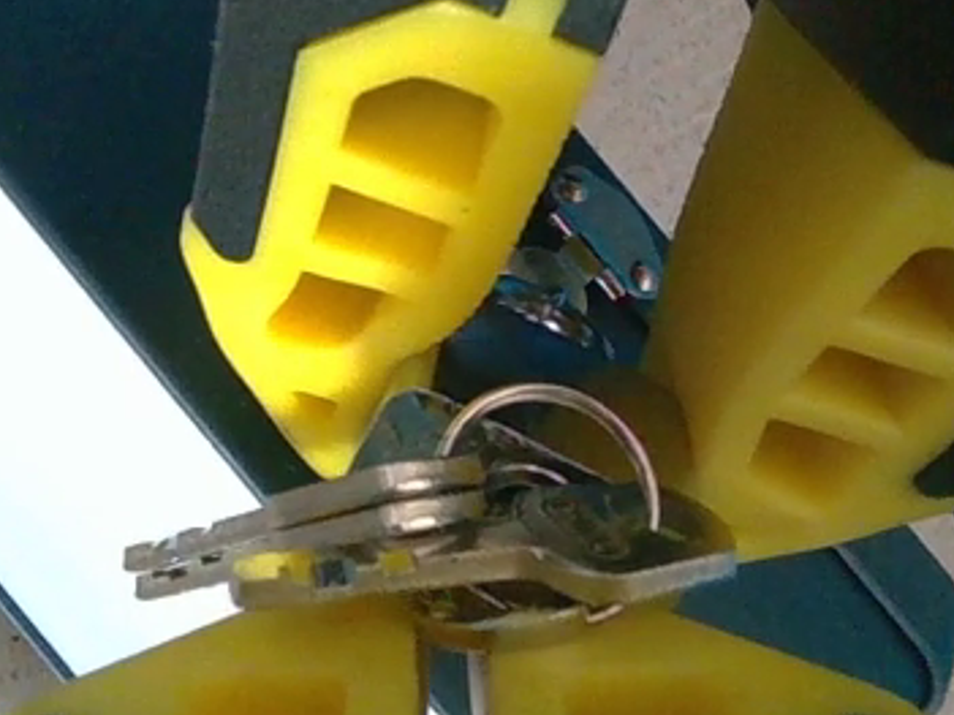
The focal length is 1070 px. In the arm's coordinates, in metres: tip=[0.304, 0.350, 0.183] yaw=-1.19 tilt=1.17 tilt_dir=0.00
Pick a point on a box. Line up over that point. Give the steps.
Box: at (23, 284)
Going straight down, the gripper lands at: (449, 607)
Gap right in the image ≈ -0.027 m
Gap up in the image ≈ 0.042 m
Image right, in the arm's axes = (cos(yaw), sin(yaw)) = (cos(-1.19), sin(-1.19)) = (0.372, -0.928)
Image up, in the arm's axes = (-sin(yaw), cos(yaw)) = (0.928, 0.372)
Move = gap right × image right + gap up × image up = -0.027 × (0.372, -0.928) + 0.042 × (0.928, 0.372) = (0.029, 0.041) m
New position = tip + move = (0.304, 0.350) + (0.029, 0.041) = (0.333, 0.391) m
Distance to move = √(0.029² + 0.041²) = 0.050 m
Lined up already (within 0.02 m)? 0.050 ≥ 0.02, so no
